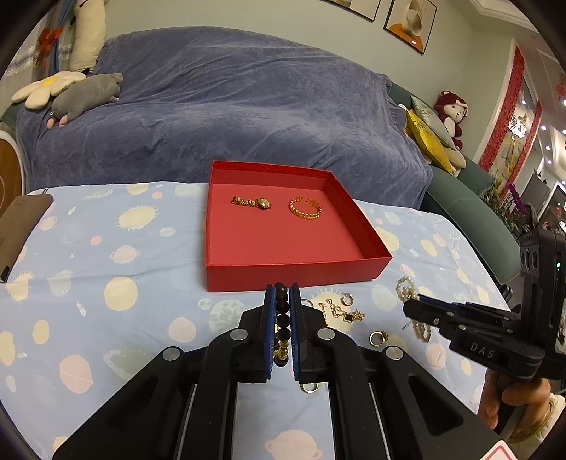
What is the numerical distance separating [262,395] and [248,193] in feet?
1.08

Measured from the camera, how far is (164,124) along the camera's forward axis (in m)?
0.64

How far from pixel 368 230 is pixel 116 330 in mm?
364

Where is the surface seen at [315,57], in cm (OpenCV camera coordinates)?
(19.7, -113.3, 102.4)

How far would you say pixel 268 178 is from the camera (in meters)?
0.42

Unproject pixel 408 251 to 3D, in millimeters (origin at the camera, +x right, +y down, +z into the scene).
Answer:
(252, 27, 396)

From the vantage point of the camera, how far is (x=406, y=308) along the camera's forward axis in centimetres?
17.5

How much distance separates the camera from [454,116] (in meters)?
1.37

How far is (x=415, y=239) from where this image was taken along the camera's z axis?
0.44 metres

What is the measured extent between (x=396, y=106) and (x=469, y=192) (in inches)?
31.45

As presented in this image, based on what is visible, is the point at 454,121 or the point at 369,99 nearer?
the point at 369,99

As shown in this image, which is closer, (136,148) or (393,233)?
(393,233)

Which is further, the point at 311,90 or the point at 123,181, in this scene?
the point at 311,90

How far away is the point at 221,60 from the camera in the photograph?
82.8cm

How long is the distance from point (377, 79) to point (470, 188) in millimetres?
1156

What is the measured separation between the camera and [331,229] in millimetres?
373

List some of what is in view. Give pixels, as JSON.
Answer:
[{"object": "dark bead bracelet", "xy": [282, 320]}, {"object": "red box", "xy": [283, 280]}]

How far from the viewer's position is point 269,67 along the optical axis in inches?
36.55
